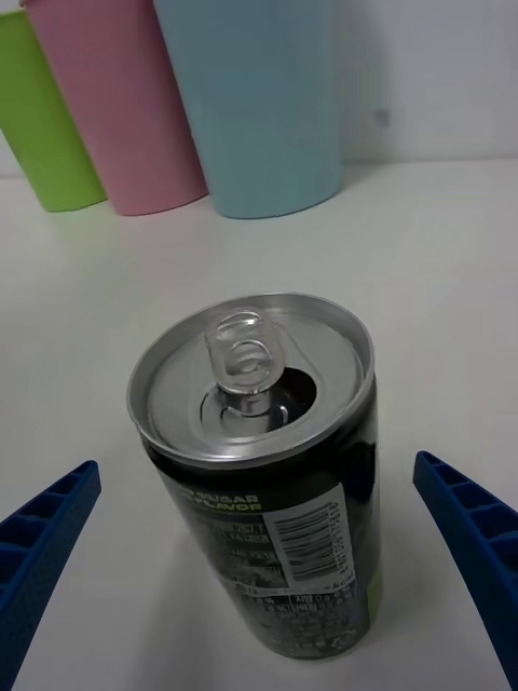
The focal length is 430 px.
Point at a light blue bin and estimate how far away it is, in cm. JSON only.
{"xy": [259, 99], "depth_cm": 37.2}
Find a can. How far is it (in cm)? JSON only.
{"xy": [270, 437], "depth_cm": 7.4}
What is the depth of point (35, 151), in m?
0.564
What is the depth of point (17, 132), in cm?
55.1
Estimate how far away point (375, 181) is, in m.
0.459
